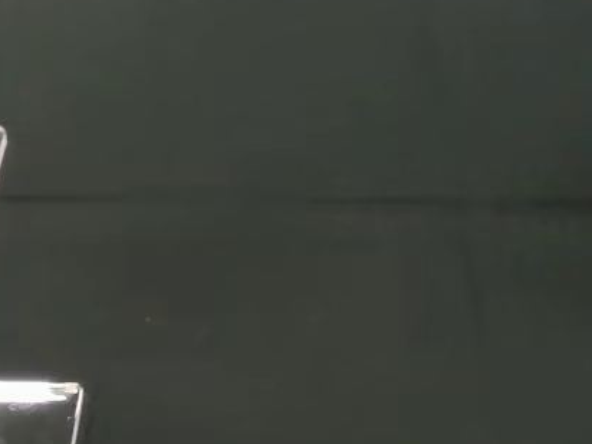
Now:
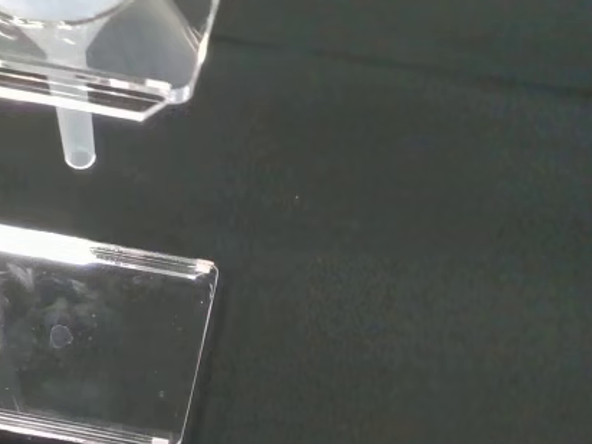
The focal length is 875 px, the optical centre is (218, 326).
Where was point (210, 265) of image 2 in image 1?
[76, 386]
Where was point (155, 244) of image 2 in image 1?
[29, 376]
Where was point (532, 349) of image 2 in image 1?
[347, 416]
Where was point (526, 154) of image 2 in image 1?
[334, 257]
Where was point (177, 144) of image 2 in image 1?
[43, 289]
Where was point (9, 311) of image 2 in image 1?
out of view
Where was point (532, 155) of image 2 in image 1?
[339, 258]
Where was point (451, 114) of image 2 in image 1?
[271, 233]
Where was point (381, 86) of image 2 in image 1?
[212, 218]
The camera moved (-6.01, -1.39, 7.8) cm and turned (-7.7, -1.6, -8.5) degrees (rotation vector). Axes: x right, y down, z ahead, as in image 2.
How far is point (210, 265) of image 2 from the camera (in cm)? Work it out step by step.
In image 1: (76, 386)
Lens distortion: small
Corrected for the turn = (76, 386) rotated by (7.7, 1.6, 8.5) degrees = (102, 249)
Parallax in x = 102 - 210 = -108 px
Pixels from centre = 102 - 218 = -116 px
Depth = (focal length * move right - pixels from centre * move ahead) / parallax = (875 * (-6.01) - (-116) * 7.8) / (-108) = (-5258.75 - (-904.8)) / (-108) = -4353.95 / (-108) = 40.3 cm
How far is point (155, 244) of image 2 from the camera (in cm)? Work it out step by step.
In image 1: (29, 376)
Lens distortion: small
Corrected for the turn = (29, 376) rotated by (7.7, 1.6, 8.5) degrees = (57, 232)
Parallax in x = 57 - 155 = -98 px
Pixels from centre = 57 - 218 = -161 px
Depth = (focal length * move right - pixels from centre * move ahead) / parallax = (875 * (-6.01) - (-161) * 7.8) / (-98) = (-5258.75 - (-1255.8)) / (-98) = -4002.95 / (-98) = 40.8 cm
